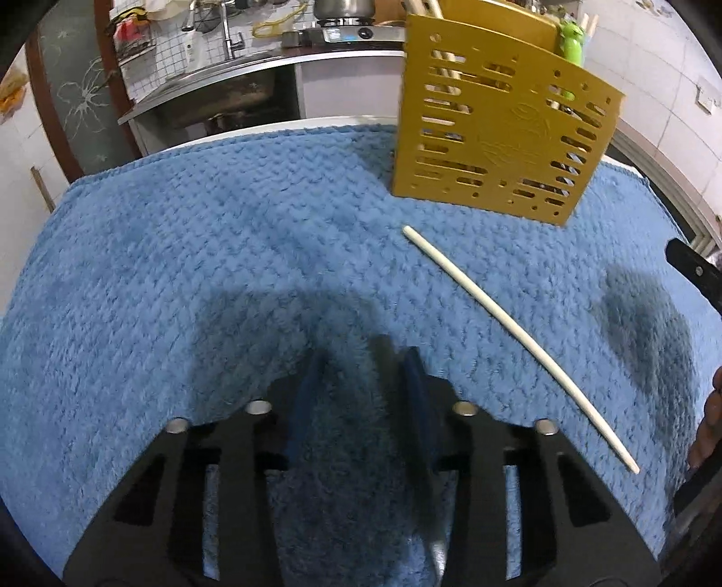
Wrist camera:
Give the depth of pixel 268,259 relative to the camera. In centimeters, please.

15.5 centimeters

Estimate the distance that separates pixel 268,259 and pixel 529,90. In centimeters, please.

18.4 centimeters

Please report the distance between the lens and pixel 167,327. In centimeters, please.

12.9 centimeters

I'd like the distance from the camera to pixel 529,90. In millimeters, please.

106 millimeters

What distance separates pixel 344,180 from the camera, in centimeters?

19.9 centimeters

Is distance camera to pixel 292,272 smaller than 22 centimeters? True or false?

true

